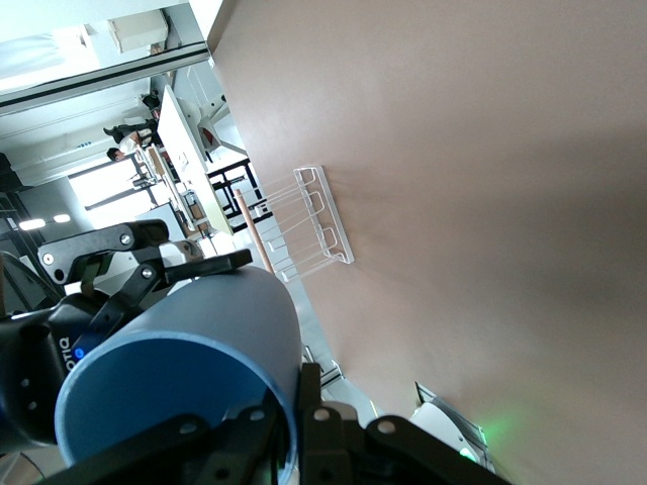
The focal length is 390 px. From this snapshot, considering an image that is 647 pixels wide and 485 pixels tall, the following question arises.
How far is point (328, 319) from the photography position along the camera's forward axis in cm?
132.2

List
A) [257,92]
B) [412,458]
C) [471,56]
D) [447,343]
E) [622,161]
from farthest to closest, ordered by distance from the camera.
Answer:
[257,92]
[447,343]
[471,56]
[622,161]
[412,458]

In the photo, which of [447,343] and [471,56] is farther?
[447,343]

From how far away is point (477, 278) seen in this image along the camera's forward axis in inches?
21.39

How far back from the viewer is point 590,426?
477 mm

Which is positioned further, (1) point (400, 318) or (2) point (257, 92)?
(2) point (257, 92)

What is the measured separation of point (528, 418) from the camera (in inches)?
22.90

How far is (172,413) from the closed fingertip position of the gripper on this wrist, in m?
0.061

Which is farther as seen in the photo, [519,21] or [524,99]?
[524,99]

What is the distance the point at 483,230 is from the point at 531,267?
7.2cm

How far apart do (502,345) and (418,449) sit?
0.520 meters

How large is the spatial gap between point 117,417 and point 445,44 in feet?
1.454

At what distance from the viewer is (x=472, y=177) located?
46.9cm

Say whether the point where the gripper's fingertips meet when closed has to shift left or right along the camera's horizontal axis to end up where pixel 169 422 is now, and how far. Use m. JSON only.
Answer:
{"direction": "left", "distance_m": 0.034}

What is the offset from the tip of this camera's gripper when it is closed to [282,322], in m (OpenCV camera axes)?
(-0.007, -0.027, 0.000)

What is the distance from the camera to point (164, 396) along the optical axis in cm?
17.5

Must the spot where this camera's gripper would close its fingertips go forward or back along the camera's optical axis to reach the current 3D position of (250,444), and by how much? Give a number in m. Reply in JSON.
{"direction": "back", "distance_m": 0.061}

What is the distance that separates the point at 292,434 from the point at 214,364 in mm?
93

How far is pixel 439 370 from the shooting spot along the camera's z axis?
2.512 feet

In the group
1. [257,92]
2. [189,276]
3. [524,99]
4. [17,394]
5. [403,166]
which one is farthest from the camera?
[257,92]

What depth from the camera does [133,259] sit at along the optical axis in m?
0.246

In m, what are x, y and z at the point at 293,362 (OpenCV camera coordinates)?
(-0.012, 0.045, 0.147)

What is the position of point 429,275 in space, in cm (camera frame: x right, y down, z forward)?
(17.1, 5.2, 65.0)

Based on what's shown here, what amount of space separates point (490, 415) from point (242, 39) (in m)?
0.946

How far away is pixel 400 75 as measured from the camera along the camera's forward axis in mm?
502

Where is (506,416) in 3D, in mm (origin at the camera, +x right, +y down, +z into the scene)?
(293, 280, 628)

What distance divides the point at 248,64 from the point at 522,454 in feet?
3.222
